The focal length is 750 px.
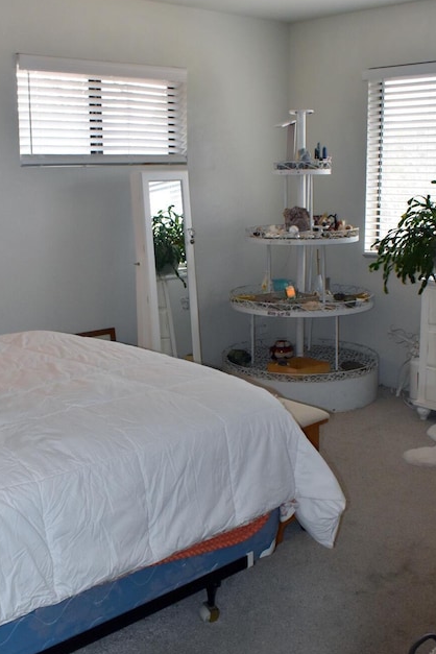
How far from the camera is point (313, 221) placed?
4.68m

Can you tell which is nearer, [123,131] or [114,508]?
[114,508]

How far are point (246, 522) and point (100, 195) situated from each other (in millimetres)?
2649

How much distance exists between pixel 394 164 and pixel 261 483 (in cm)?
314

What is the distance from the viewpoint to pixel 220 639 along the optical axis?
234 cm

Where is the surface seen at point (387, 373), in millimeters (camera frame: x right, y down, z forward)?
(1126, 313, 5060)

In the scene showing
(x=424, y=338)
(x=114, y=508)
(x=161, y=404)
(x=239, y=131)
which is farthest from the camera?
(x=239, y=131)

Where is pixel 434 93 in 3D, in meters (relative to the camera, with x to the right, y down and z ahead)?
(1.31, -1.42, 4.62)

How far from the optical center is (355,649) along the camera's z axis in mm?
2304

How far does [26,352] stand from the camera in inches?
118

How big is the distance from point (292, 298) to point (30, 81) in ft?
6.53

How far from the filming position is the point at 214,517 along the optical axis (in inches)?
86.9

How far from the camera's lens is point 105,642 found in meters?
2.31

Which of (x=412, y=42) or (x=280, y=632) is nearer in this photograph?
(x=280, y=632)

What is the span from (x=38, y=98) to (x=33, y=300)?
1117 mm

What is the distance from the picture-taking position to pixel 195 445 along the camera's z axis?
7.21 feet

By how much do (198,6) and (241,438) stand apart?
3.31 meters

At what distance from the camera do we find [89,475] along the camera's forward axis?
1957 mm

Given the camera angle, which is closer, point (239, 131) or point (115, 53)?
point (115, 53)

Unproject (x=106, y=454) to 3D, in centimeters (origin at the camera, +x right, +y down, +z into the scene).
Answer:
(-30, 35, 203)

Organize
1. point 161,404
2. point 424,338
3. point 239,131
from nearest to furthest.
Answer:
point 161,404 → point 424,338 → point 239,131

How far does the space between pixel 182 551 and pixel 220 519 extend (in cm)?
14

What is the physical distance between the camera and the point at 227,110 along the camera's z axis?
5072mm
